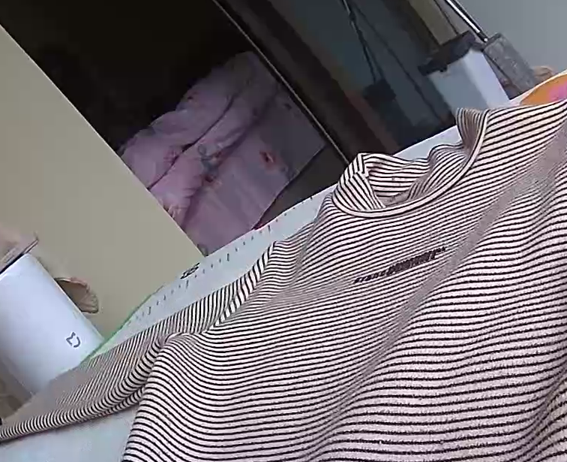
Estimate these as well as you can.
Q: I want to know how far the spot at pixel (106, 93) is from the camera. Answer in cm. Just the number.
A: 192.9
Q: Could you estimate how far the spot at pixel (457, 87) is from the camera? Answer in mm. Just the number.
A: 1710
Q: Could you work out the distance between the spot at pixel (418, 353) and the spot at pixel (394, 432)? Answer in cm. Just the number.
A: 3.8
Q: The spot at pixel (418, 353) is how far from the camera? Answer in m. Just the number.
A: 0.213
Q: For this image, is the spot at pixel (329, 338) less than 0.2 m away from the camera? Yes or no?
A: No
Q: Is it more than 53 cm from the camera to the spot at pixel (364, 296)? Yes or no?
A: No
